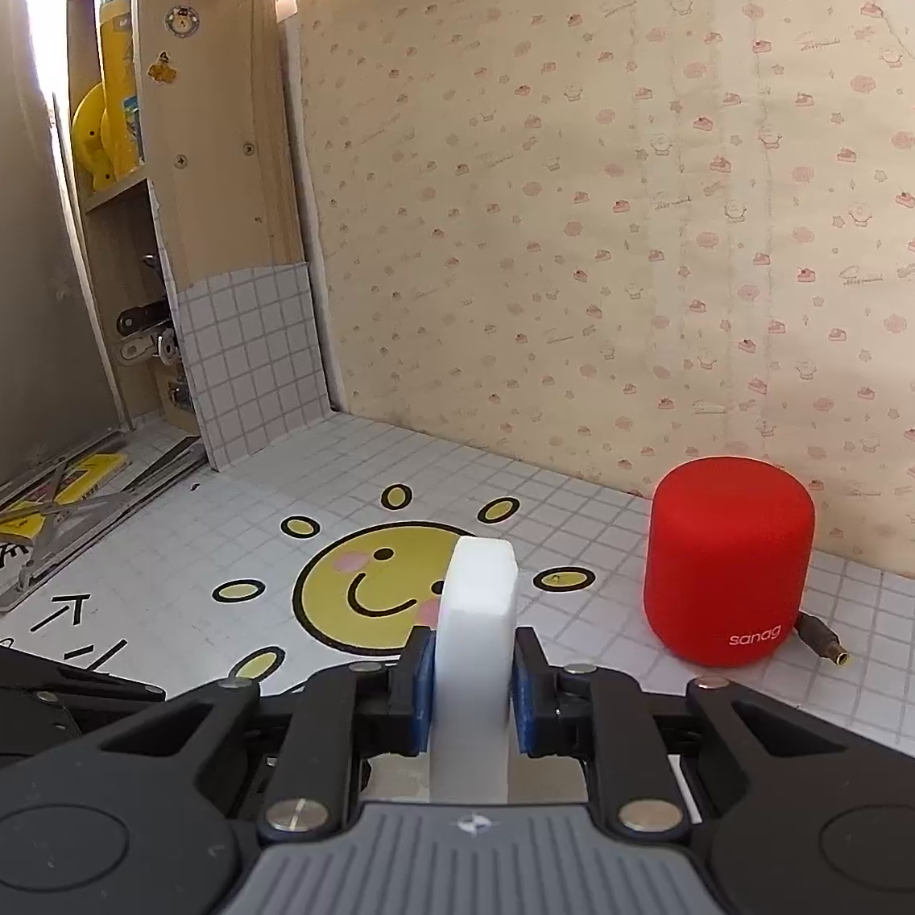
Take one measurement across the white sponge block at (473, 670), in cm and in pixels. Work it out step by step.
True size ≈ 1.4 cm
Endpoints: (435, 669), (511, 672)
Apparent size = sqrt((511 - 435)^2 + (672 - 669)^2) = 76 px
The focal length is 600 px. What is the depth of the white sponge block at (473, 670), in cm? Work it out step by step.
Distance from the camera = focal length * true size / apparent size = 600 * 1.4 / 76 = 11.1 cm
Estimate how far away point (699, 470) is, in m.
0.270
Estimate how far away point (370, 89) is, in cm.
36.5
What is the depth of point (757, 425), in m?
0.326
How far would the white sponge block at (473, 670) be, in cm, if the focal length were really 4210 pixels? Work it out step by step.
Distance from the camera = focal length * true size / apparent size = 4210 * 1.4 / 76 = 77.6 cm
